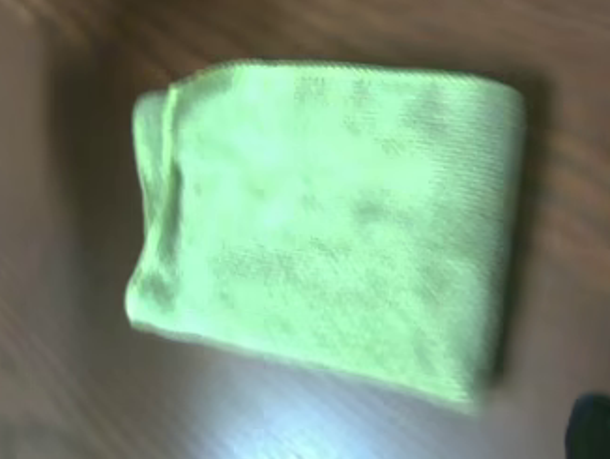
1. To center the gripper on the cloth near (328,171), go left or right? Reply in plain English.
Compared with the jaws, the cloth near (328,171) is off to the right.
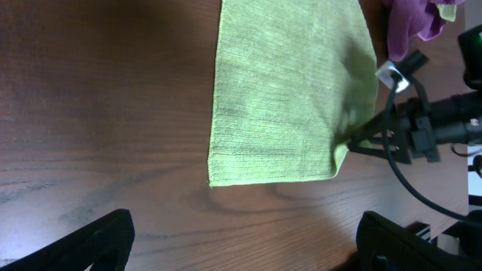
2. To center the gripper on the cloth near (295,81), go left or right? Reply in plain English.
Compared with the jaws, the cloth near (295,81) is off to the right.
